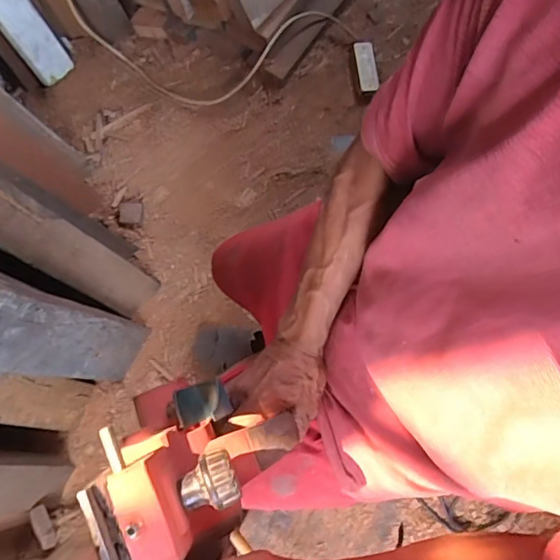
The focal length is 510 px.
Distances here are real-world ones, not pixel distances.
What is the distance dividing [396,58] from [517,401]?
4.843ft

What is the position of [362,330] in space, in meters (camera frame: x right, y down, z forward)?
(0.077, 0.047, 0.471)

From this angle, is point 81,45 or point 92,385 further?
point 81,45

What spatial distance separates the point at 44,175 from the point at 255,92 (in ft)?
1.995

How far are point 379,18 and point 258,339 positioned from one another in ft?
3.622

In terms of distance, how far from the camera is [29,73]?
1.457m

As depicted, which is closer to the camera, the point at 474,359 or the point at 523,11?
the point at 523,11

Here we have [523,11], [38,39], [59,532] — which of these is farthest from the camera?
[38,39]

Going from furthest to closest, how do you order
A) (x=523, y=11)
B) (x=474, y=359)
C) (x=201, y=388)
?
1. (x=201, y=388)
2. (x=474, y=359)
3. (x=523, y=11)

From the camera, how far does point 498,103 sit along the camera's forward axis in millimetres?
273

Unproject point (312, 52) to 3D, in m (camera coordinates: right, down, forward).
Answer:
(0.095, -0.666, 1.484)

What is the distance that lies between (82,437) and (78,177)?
2.172ft

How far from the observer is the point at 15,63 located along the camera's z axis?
143.5 cm

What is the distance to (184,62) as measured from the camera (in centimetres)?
147.5

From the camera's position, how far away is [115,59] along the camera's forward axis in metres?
1.498

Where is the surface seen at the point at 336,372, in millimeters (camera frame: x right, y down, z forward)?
(60, 98, 534)

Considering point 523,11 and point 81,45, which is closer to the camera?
point 523,11

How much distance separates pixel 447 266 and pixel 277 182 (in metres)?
1.105

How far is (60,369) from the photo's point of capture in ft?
3.383

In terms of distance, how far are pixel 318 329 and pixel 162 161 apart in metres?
1.038

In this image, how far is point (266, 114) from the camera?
1440mm

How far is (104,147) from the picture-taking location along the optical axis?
1421mm

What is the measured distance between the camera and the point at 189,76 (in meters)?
1.465
